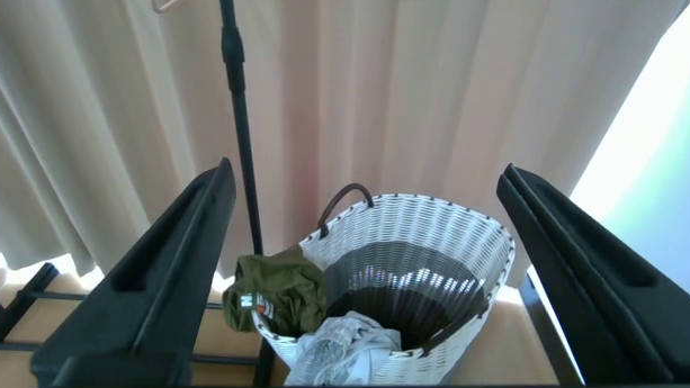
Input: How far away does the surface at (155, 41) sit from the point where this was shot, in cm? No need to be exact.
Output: 71 centimeters
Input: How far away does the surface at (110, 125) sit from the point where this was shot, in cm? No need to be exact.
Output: 79 centimeters
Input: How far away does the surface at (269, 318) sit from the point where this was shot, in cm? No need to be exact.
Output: 58 centimeters
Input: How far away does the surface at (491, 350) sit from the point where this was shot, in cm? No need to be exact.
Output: 103 centimeters
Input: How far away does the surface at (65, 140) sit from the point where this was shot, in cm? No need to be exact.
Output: 80 centimeters
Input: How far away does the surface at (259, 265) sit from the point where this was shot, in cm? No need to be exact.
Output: 59 centimeters
